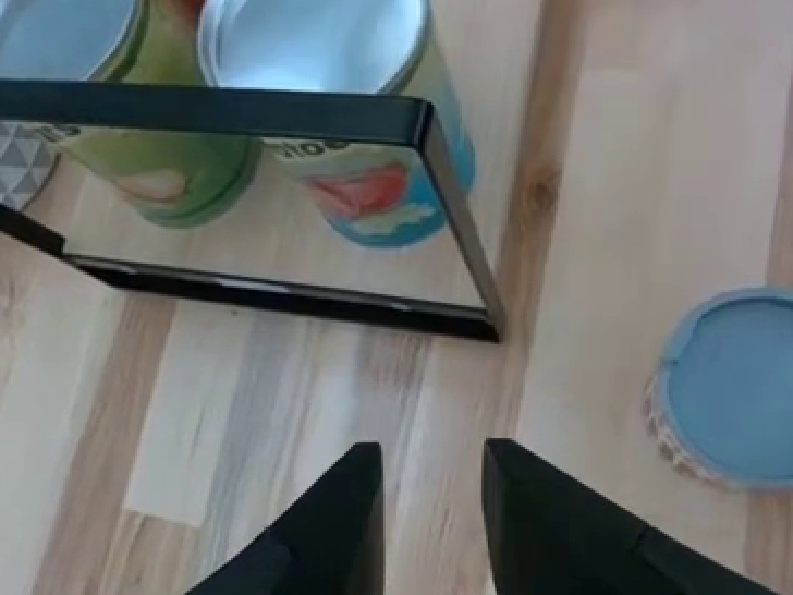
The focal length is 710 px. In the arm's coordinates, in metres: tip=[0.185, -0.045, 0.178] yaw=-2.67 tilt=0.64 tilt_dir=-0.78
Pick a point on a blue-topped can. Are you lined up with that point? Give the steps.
Blue-topped can: at (763, 389)
Where the gripper would land if it went straight down: (501, 509)
Gap right in the image ≈ 0.090 m
Gap up in the image ≈ 0.036 m
Image right, in the arm's axes = (cos(yaw), sin(yaw)) = (cos(-2.67), sin(-2.67)) = (-0.891, -0.454)
Image up, in the arm's axes = (-sin(yaw), cos(yaw)) = (0.454, -0.891)
Move = gap right × image right + gap up × image up = 0.090 × (-0.891, -0.454) + 0.036 × (0.454, -0.891) = (-0.064, -0.073) m
New position = tip + move = (0.185, -0.045) + (-0.064, -0.073) = (0.121, -0.118) m
Length of the move = √((-0.064)² + (-0.073)²) = 0.097 m
Lined up (within 0.02 m)? 0.097 ≥ 0.02, so no
